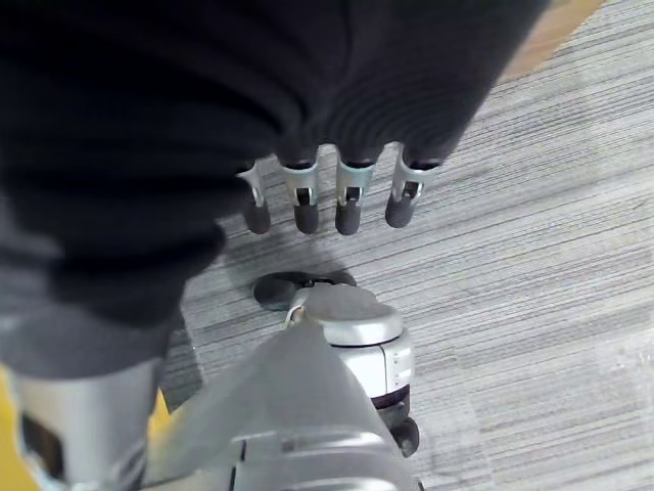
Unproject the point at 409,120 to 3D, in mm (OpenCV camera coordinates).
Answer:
(26, -37, 84)

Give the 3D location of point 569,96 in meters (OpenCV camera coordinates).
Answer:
(0.403, -0.256, 0.501)

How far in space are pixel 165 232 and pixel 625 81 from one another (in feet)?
2.394

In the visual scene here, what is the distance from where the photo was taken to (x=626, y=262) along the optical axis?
1.709 feet

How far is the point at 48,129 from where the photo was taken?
0.142 feet

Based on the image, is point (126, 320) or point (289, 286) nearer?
point (126, 320)

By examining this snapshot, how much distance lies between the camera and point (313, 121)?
0.077 metres

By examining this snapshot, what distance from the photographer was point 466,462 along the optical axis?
0.560 meters

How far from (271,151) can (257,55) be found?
0.088 ft

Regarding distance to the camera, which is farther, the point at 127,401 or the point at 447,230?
the point at 447,230

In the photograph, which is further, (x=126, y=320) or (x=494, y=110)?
(x=494, y=110)

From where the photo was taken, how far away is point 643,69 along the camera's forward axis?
0.489 metres

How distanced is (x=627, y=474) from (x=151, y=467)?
78.3 centimetres

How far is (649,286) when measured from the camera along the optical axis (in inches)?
20.59

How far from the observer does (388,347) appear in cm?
26.5

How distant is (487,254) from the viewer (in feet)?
1.741

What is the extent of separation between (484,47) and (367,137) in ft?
0.109

